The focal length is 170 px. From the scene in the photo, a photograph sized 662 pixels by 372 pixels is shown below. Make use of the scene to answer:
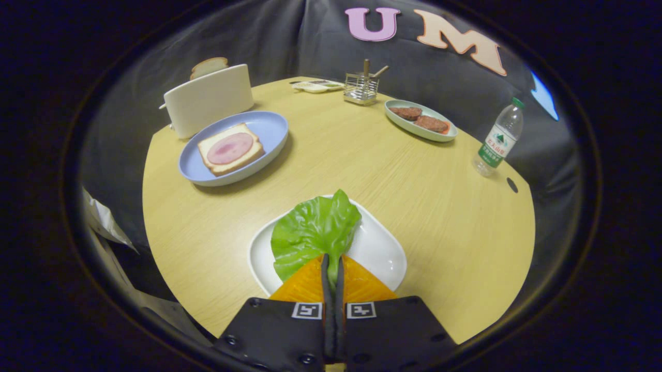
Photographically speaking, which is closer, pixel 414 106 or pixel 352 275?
pixel 352 275

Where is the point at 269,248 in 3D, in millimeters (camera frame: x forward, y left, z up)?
(168, 73, -71)

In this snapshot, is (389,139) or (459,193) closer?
(459,193)

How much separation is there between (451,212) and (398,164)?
5.10 inches

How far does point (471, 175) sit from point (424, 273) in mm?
259

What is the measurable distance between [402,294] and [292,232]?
0.147m

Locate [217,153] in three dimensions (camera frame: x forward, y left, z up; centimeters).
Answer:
(21.6, 18.8, 7.1)

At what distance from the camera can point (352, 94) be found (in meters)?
0.398

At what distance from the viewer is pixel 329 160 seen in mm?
269

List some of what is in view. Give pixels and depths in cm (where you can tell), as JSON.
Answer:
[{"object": "wire holder", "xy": [361, 88]}, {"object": "oval dish", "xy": [420, 121], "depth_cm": 35.8}, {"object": "water bottle", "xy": [499, 137]}, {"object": "white toaster", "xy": [210, 101], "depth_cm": 24.8}, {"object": "blue plate", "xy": [269, 132], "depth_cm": 28.1}, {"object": "green lettuce leaf", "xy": [313, 235], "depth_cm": 16.0}]

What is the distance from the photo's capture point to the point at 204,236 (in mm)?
166

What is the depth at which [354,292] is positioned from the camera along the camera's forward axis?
0.084 m

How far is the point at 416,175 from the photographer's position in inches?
10.20

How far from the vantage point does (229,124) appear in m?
0.282

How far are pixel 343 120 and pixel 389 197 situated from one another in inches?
9.51

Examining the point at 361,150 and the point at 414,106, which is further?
the point at 414,106

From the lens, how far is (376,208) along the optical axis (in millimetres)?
218

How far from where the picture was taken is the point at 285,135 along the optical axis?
0.248 m
